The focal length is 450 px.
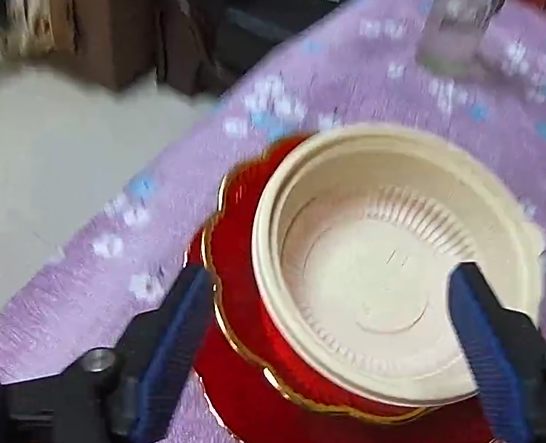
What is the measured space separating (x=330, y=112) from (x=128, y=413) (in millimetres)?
346

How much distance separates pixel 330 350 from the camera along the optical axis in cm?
16.7

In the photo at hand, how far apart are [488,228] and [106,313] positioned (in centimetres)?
23.0

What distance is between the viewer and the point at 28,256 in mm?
1120

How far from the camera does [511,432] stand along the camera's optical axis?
6.8 cm

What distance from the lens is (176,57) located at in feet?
4.692

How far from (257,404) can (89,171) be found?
1268mm

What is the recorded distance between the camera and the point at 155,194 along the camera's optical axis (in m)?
0.314

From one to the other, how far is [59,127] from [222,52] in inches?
24.91

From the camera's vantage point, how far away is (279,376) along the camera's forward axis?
182mm

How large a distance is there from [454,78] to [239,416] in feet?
1.367

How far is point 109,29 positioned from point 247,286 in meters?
1.319

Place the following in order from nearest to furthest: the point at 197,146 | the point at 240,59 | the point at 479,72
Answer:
the point at 197,146 → the point at 479,72 → the point at 240,59

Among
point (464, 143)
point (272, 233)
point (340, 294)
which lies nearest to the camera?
point (272, 233)

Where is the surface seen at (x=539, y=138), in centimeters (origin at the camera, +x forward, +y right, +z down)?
(40.7, 28.2, -8.1)

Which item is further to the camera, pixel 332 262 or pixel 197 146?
pixel 197 146

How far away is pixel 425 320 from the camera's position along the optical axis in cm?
23.2

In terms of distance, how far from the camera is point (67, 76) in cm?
154.9

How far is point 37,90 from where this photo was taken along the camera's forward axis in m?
1.493

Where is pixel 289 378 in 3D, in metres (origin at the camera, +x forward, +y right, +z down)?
(0.183, 0.005, 0.067)

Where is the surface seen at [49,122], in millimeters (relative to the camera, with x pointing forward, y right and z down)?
(1410, -797, -317)

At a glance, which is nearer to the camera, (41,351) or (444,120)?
(41,351)
